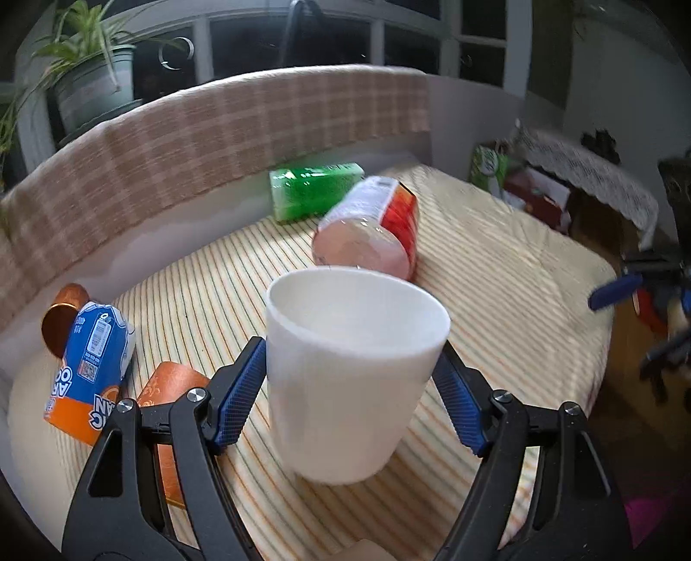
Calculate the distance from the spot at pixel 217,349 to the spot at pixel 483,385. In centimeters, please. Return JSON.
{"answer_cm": 19.3}
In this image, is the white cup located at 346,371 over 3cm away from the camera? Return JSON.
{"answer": true}
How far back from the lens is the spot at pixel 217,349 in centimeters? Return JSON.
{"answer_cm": 19.3}
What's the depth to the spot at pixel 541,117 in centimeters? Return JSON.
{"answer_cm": 70.0}
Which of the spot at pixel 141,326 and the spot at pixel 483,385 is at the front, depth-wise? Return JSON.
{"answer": "spot at pixel 483,385"}
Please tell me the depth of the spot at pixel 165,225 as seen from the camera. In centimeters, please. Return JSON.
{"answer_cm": 26.3}
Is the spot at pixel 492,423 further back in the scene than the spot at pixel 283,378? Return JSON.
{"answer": false}
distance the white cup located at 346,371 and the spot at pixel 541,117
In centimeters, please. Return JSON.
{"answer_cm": 118.8}
